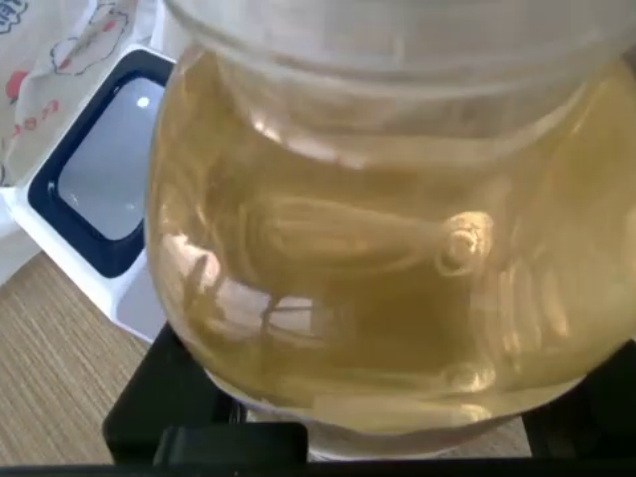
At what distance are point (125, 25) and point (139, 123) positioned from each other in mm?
213

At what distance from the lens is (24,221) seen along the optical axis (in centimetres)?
20.6

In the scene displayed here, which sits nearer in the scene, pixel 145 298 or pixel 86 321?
pixel 145 298

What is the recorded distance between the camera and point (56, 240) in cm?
19.0

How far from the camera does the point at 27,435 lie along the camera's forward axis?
0.713ft

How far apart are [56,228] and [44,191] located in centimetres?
2.5

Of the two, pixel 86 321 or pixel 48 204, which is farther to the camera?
pixel 86 321

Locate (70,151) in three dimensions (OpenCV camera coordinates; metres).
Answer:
(-0.116, -0.041, 0.206)

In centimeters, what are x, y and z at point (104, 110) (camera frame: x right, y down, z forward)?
(-10.1, -6.1, 20.7)

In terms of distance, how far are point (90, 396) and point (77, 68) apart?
26.4 centimetres

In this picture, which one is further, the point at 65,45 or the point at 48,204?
the point at 65,45

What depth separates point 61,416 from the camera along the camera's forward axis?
0.710 ft

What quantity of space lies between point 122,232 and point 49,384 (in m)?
0.112

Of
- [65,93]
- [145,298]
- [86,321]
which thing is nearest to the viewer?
[145,298]

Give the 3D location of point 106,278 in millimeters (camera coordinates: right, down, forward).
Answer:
(-81, 16, 169)

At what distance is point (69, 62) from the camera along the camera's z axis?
35.2 centimetres

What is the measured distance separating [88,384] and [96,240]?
0.087 metres

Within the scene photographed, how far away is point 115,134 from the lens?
0.651ft

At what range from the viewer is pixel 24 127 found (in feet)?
1.091

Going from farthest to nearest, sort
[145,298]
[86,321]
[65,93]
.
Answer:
[65,93] → [86,321] → [145,298]

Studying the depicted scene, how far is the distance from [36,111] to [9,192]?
0.484 feet

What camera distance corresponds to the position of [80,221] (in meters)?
0.188

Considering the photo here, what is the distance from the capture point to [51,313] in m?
0.248
